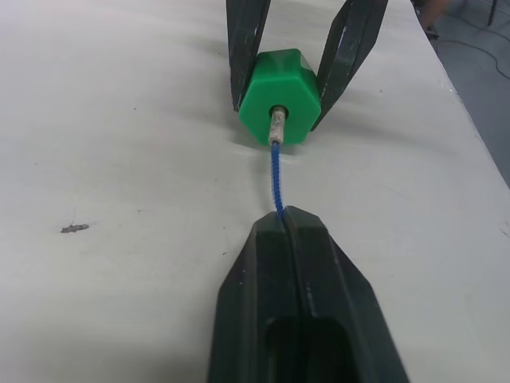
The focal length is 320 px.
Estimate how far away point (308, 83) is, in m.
0.109
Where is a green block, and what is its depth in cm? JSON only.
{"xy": [282, 77], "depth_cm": 10.3}
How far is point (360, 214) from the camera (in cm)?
11.3
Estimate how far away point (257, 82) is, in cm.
10.5
